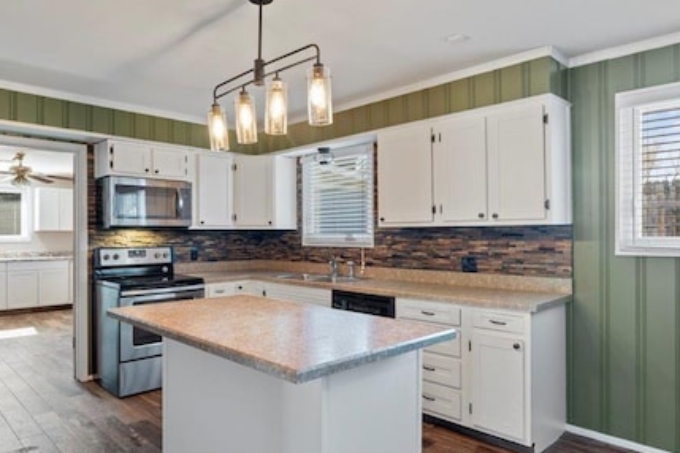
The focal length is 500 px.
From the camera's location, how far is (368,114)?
4.28 metres

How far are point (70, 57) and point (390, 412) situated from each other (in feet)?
9.49

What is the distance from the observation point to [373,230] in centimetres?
459

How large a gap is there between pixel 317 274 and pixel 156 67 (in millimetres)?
2507

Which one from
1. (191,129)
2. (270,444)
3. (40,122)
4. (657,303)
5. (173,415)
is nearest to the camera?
(270,444)

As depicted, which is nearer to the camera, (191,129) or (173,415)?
(173,415)

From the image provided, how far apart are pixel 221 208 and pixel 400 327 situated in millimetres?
3146

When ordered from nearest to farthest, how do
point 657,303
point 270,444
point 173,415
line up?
point 270,444 → point 173,415 → point 657,303

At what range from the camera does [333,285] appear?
3.95 meters

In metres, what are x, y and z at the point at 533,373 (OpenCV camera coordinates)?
(1.11, 0.85, 3.00)

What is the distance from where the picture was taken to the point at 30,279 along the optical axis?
24.1ft

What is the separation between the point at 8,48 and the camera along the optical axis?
9.53 feet

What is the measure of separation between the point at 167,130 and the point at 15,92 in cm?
131

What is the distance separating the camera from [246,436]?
2.04 metres

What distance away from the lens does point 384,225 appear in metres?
4.11

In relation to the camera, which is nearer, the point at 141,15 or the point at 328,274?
the point at 141,15

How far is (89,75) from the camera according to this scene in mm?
3462

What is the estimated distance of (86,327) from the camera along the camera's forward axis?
4195 mm

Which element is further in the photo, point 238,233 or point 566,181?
point 238,233

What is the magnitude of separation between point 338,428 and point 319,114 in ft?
3.88

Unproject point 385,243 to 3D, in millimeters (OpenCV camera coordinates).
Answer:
(392, 149, 4466)

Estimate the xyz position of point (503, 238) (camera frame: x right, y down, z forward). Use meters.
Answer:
(1.15, 0.09, 3.69)

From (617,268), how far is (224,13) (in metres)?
2.75
